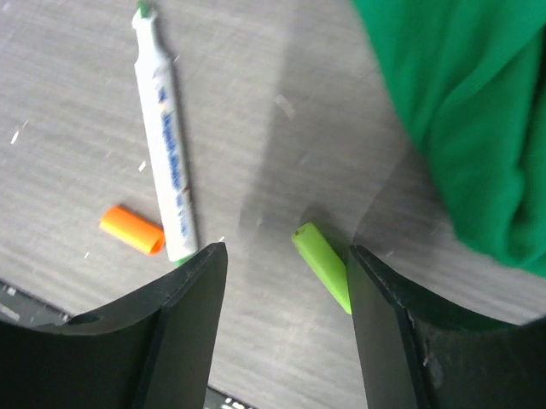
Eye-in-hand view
In this picture, how far from the camera is the spot at pixel (482, 162)? Tell me briefly.

It's 96mm away.

Work out how far the orange cap at (132, 230) is from the camera's viewpoint. Tell me briefly.

Approximately 181mm.

Along the viewing direction, how far away is the light green cap at (322, 260)? Tell me briefly.

That's 149mm.

Relative to the spot at pixel (495, 111), how far back does the spot at pixel (287, 92) sit? Tell me briefly.

45mm.

Is it the case that the spot at pixel (355, 118) lies farther from the camera than the spot at pixel (223, 169)? (yes/no)

no

Need to know the nearer one: the spot at pixel (357, 69) or the spot at pixel (181, 83). Tell me briefly.

Pretty sure it's the spot at pixel (357, 69).

need distance the light green cap at (322, 260) to the spot at pixel (357, 69)
Tell me briefly.

Roughly 73mm in a straight line.

